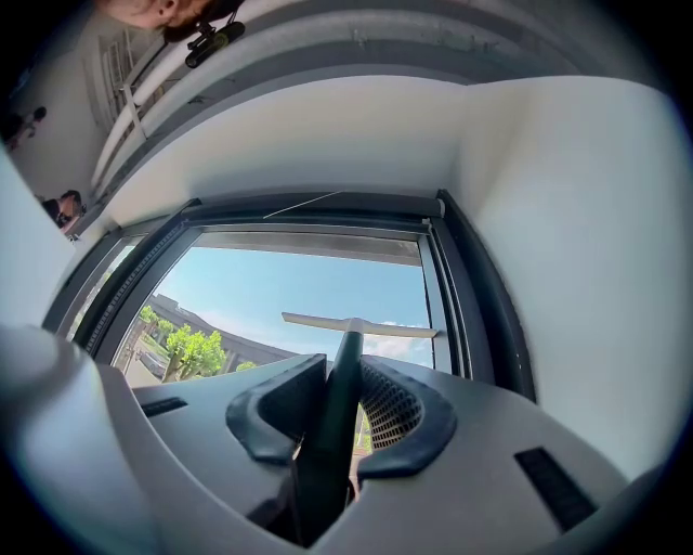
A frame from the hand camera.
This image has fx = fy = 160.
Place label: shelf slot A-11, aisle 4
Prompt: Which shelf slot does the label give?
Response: A-11

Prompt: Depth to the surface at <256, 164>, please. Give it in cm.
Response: 40.0 cm

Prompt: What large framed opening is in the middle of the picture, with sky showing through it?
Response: a window

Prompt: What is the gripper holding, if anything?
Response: a dark handle with a T-shaped head

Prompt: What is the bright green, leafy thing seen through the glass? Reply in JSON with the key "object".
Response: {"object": "tree"}

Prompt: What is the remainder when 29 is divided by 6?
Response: The remainder is 5.

